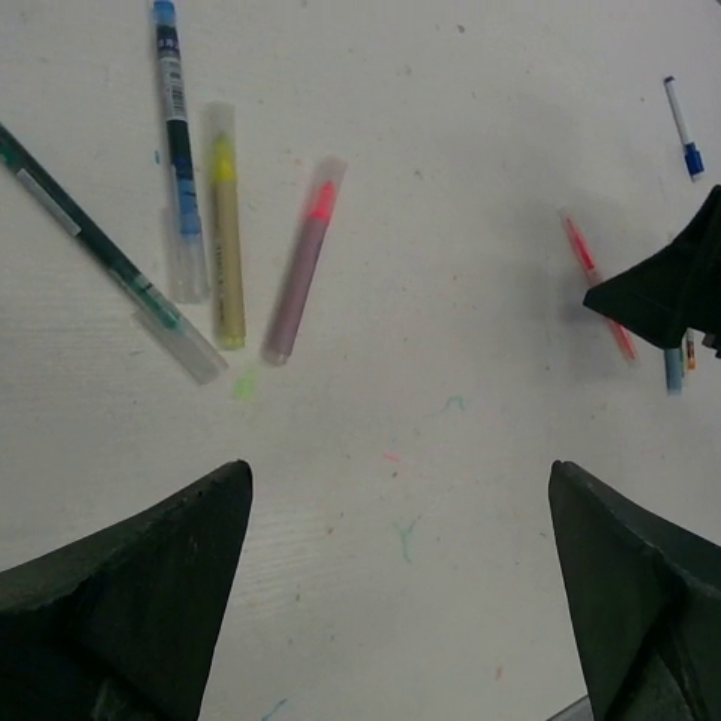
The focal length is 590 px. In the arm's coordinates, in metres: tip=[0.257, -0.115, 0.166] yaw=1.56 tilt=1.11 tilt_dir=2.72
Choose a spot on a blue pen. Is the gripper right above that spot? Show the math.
Blue pen: at (190, 274)
Going straight down, the gripper lands at: (197, 450)
Offset right in the picture ≈ -0.008 m
Offset up in the picture ≈ 0.082 m
Picture right, in the arm's axes = (cos(yaw), sin(yaw)) = (cos(1.56), sin(1.56)) = (0.011, 1.000)
Picture up, in the arm's axes = (-sin(yaw), cos(yaw)) = (-1.000, 0.011)
Move = offset right × picture right + offset up × picture up = -0.008 × (0.011, 1.000) + 0.082 × (-1.000, 0.011) = (-0.082, -0.007) m
Target = tip + move = (0.257, -0.115) + (-0.082, -0.007) = (0.175, -0.122) m
Length of the move = √((-0.082)² + (-0.007)²) = 0.082 m
Lined up (within 0.02 m)? 0.082 ≥ 0.02, so no
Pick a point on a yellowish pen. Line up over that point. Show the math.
Yellowish pen: at (230, 292)
Going straight down, the gripper lands at: (197, 450)
Offset right in the picture ≈ 0.009 m
Offset up in the picture ≈ 0.075 m
Picture right, in the arm's axes = (cos(yaw), sin(yaw)) = (cos(1.56), sin(1.56)) = (0.011, 1.000)
Picture up, in the arm's axes = (-sin(yaw), cos(yaw)) = (-1.000, 0.011)
Move = offset right × picture right + offset up × picture up = 0.009 × (0.011, 1.000) + 0.075 × (-1.000, 0.011) = (-0.075, 0.010) m
Target = tip + move = (0.257, -0.115) + (-0.075, 0.010) = (0.182, -0.105) m
Length of the move = √((-0.075)² + 0.010²) = 0.076 m
Lined up to begin with (within 0.02 m)? 0.076 ≥ 0.02, so no
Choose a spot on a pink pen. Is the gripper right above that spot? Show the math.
Pink pen: at (320, 209)
Going straight down, the gripper lands at: (197, 450)
Offset right in the picture ≈ 0.058 m
Offset up in the picture ≈ 0.130 m
Picture right, in the arm's axes = (cos(yaw), sin(yaw)) = (cos(1.56), sin(1.56)) = (0.011, 1.000)
Picture up, in the arm's axes = (-sin(yaw), cos(yaw)) = (-1.000, 0.011)
Move = offset right × picture right + offset up × picture up = 0.058 × (0.011, 1.000) + 0.130 × (-1.000, 0.011) = (-0.129, 0.059) m
Target = tip + move = (0.257, -0.115) + (-0.129, 0.059) = (0.128, -0.056) m
Length of the move = √((-0.129)² + 0.059²) = 0.142 m
Lined up (within 0.02 m)? 0.142 ≥ 0.02, so no
